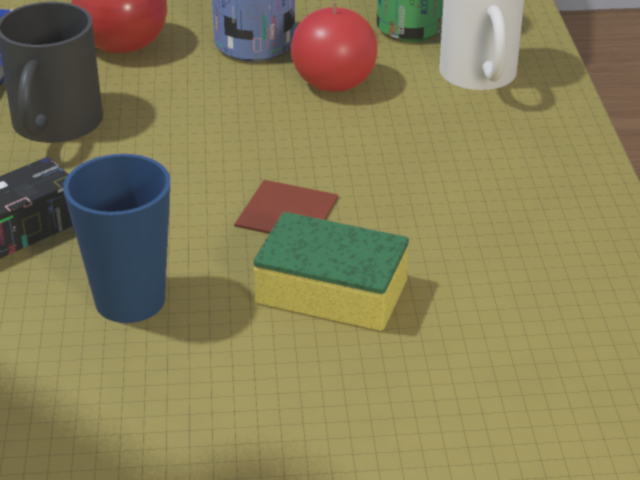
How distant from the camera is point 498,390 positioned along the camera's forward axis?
83.9cm

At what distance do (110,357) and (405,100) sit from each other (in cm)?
37.9

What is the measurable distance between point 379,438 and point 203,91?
0.425 metres

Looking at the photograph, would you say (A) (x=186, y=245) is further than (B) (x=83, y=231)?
Yes

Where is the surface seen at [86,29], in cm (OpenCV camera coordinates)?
(-18.0, -16.3, 103.4)

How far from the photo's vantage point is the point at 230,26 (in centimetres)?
114.5

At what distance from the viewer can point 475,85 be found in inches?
44.39

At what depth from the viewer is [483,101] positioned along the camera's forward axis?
1115 mm

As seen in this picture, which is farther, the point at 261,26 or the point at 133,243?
the point at 261,26

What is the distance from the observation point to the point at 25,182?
37.63 inches

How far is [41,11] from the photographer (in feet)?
3.515

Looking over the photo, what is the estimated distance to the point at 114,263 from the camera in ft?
2.796

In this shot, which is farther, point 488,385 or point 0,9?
point 0,9

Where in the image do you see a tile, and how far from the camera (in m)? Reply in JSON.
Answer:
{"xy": [281, 201], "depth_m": 0.997}

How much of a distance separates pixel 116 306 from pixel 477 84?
1.322 ft

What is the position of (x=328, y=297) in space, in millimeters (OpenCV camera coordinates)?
(6, 38, 880)

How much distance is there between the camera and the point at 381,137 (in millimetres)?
1071

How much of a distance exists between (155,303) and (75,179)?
0.099 m

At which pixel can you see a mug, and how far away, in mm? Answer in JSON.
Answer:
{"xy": [480, 42], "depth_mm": 1102}
